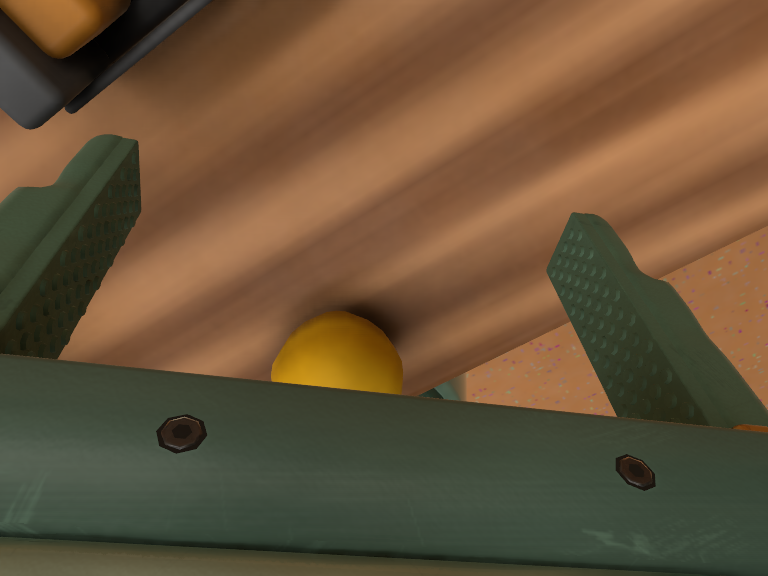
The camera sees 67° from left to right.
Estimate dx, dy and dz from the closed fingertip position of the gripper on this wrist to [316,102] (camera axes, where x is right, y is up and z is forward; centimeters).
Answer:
(-1.6, 3.9, 3.1)

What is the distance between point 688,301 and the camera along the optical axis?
1.275 meters

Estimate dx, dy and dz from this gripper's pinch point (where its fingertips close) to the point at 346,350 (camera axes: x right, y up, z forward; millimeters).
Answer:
(-7, -42, 51)

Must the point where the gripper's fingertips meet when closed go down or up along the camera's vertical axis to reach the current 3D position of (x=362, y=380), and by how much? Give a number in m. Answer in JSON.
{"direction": "down", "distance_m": 0.053}

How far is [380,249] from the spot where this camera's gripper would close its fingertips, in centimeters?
6.6

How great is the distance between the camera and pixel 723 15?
17.4 cm

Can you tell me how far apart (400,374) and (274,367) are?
0.156 ft

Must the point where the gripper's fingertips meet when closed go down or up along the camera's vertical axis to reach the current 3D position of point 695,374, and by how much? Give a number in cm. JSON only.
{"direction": "down", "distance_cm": 3.6}

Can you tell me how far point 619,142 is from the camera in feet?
0.645

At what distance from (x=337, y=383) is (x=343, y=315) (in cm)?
2.9

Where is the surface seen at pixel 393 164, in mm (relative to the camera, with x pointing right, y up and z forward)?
(3, 42, 197)

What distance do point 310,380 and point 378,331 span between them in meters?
0.035

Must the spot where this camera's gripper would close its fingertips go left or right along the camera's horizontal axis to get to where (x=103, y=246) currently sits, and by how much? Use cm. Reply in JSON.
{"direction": "left", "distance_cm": 5.2}

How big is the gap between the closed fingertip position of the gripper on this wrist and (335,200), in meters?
0.055

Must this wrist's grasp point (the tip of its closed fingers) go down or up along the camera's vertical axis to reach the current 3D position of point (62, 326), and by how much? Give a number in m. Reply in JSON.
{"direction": "down", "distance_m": 0.027}

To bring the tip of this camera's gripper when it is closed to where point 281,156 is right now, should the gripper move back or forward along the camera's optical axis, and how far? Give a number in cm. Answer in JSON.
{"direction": "forward", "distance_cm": 4.2}

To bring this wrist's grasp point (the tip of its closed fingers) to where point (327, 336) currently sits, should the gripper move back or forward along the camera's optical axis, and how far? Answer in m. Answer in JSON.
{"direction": "forward", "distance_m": 0.055}

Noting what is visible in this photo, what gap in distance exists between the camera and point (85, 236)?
0.353 ft

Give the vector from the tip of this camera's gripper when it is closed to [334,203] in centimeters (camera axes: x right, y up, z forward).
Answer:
(-1.2, 1.0, 5.3)

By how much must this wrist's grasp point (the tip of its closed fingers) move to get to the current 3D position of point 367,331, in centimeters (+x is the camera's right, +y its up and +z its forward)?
(0.0, -3.6, 6.3)
